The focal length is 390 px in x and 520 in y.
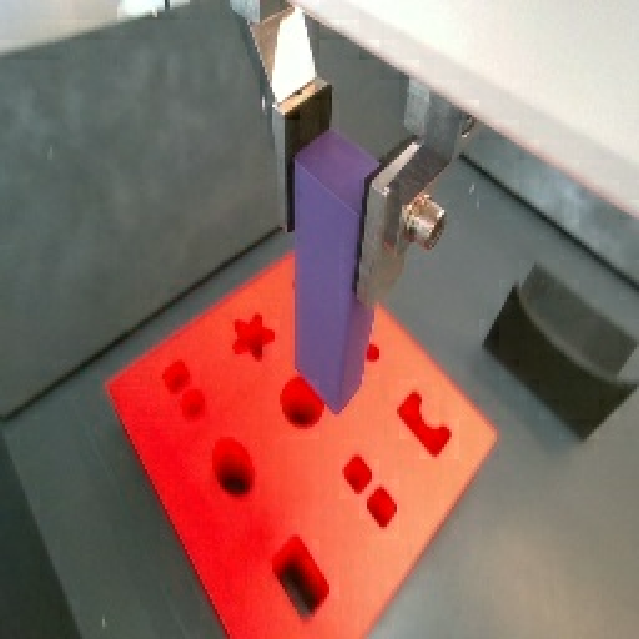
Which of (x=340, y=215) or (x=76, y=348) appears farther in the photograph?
(x=76, y=348)

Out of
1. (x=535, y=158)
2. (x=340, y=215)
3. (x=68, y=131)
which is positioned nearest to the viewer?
(x=340, y=215)

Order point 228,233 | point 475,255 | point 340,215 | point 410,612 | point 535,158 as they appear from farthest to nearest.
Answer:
point 535,158
point 475,255
point 228,233
point 410,612
point 340,215

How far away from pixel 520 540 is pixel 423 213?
0.309m

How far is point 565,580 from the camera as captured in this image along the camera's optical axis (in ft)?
1.044

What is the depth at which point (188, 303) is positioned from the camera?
42.2cm

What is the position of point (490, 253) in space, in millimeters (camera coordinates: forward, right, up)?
(514, 236, 68)

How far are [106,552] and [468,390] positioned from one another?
1.132 feet

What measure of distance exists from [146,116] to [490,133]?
1.583 feet

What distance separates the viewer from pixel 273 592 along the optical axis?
25.0cm

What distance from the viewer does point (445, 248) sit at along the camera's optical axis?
510 mm

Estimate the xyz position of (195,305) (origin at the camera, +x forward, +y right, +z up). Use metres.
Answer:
(0.421, -0.125, 0.013)

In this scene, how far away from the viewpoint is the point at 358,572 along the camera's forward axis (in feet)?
0.854

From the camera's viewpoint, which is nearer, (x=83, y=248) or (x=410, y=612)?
(x=410, y=612)

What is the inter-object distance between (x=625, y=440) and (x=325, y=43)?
1.642 feet

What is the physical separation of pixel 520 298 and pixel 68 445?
0.428 meters

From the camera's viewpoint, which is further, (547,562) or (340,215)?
(547,562)

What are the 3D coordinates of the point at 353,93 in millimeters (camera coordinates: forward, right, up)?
(566, 60, 250)

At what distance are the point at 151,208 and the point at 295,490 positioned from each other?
26.1cm

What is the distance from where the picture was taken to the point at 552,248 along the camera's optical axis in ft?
1.748

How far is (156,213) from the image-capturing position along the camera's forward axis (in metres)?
0.400

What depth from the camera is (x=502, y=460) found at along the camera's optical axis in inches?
14.44

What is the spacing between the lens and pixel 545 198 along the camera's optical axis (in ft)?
1.837
